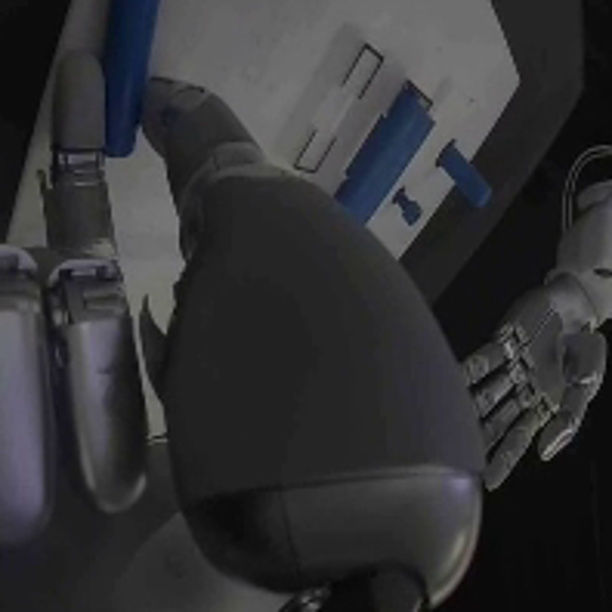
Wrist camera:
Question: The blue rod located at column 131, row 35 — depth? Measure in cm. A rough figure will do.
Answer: approximately 10 centimetres

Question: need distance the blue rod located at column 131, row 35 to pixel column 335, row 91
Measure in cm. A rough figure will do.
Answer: approximately 11 centimetres

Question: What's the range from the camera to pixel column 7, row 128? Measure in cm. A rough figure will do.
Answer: approximately 10 centimetres

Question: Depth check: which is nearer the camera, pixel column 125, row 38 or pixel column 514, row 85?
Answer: pixel column 125, row 38

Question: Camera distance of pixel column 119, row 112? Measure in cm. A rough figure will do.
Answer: approximately 11 centimetres

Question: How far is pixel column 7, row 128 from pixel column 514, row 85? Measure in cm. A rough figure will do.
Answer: approximately 41 centimetres

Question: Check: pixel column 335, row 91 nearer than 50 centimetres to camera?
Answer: yes

